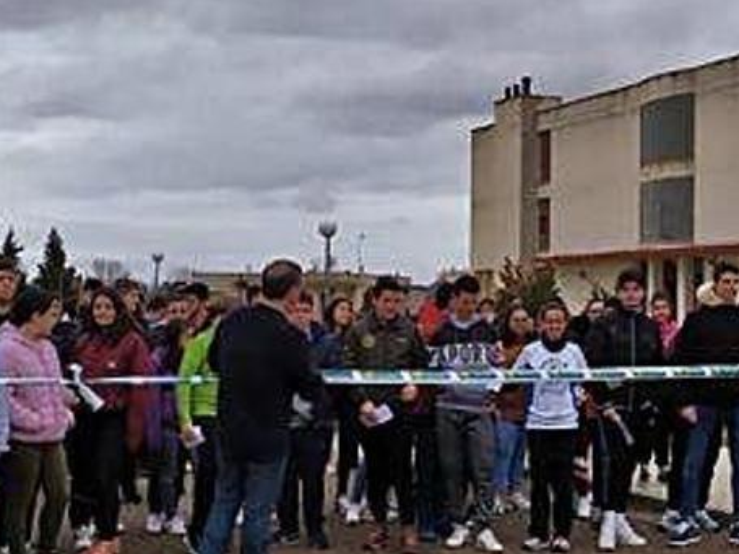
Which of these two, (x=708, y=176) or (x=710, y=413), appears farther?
(x=708, y=176)

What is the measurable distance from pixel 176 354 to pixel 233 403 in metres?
3.46

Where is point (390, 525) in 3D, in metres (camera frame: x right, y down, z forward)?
(0.15, 1.78, 12.20)

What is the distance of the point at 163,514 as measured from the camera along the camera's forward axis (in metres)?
12.2

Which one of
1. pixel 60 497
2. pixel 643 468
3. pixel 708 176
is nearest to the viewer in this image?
pixel 60 497

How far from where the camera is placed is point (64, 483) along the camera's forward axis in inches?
399

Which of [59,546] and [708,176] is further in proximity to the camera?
[708,176]

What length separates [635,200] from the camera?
200ft

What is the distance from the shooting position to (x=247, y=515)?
9147 millimetres

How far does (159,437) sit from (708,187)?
46.6 m

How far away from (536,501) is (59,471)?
3217mm

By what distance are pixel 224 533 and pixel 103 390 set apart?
193cm

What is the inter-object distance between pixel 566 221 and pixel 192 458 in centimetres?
5582

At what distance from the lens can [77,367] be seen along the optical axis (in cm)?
1077

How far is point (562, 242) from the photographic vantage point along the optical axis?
2642 inches

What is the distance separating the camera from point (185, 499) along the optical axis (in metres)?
13.8

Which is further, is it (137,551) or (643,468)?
(643,468)

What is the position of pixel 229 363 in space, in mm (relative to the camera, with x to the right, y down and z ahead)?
(-747, 460, 9077)

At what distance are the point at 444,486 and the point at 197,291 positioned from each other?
2719mm

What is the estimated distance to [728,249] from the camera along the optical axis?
53262 mm

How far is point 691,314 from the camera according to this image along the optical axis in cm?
1178

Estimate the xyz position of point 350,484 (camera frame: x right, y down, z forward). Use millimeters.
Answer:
(-153, 1634, 13357)

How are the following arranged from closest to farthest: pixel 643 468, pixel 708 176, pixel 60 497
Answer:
pixel 60 497
pixel 643 468
pixel 708 176
